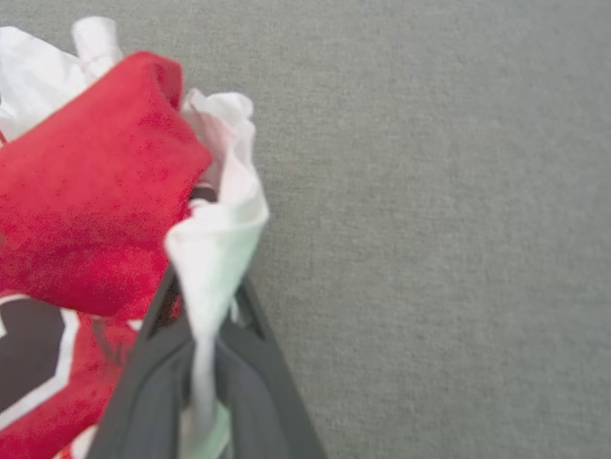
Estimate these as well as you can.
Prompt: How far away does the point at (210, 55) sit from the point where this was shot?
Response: 28.2 centimeters.

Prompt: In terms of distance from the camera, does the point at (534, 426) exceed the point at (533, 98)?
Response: No.

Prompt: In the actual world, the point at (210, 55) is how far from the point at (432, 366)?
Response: 20.7 centimeters.

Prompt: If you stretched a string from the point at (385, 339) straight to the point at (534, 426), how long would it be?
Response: 6.2 centimeters.

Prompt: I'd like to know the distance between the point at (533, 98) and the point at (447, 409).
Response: 18.1 centimeters.

